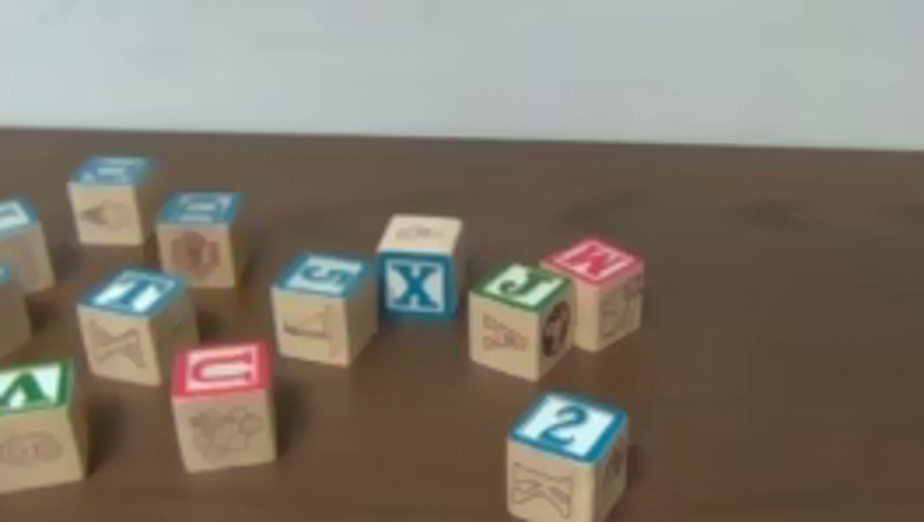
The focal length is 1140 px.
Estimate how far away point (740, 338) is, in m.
0.455
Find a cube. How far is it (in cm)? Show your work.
Location: (565, 439)
Endpoints: (510, 449), (625, 480)
Size in pixels = sqrt((625 - 510)^2 + (480 - 449)^2) = 119 px
Actual size ≈ 3.7 cm
Depth = focal length * actual size / size in pixels = 1140 * 3.7 / 119 = 35.4 cm
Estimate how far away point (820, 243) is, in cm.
52.8
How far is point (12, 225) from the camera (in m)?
0.458
